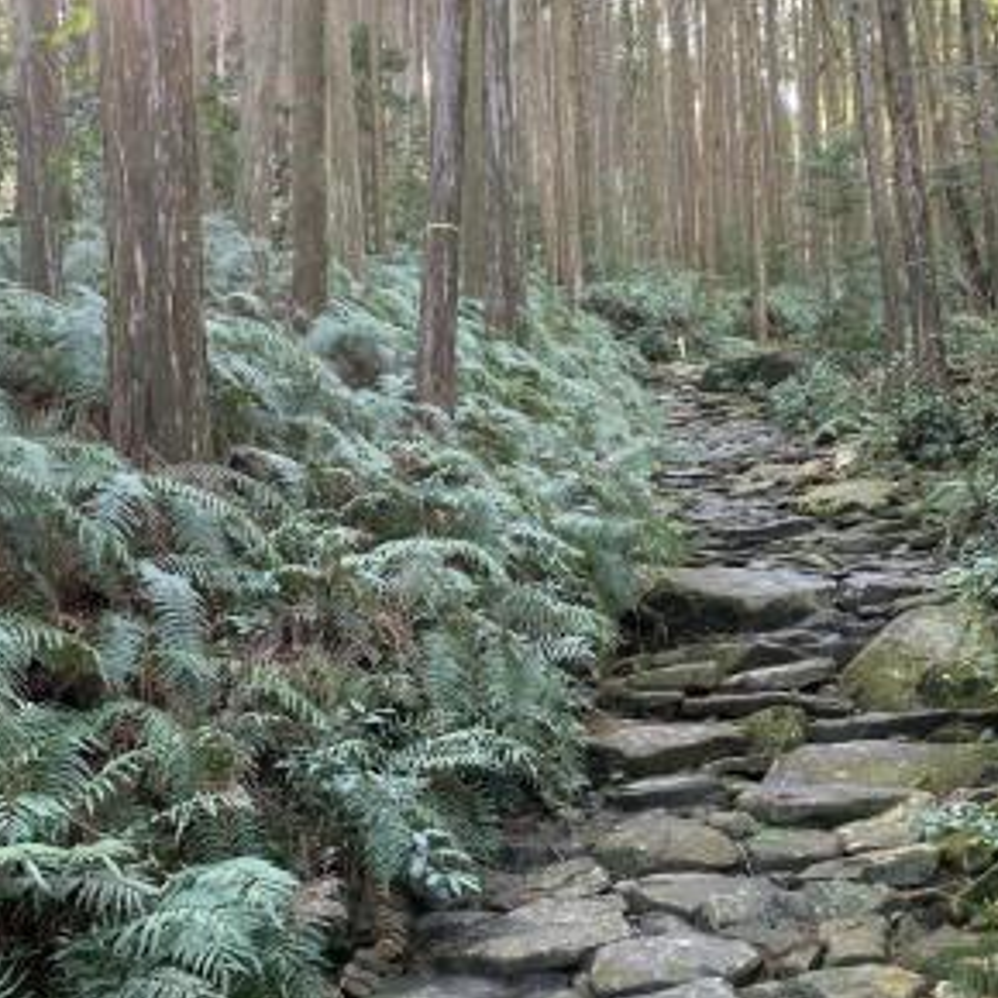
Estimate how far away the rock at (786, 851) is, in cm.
503.9
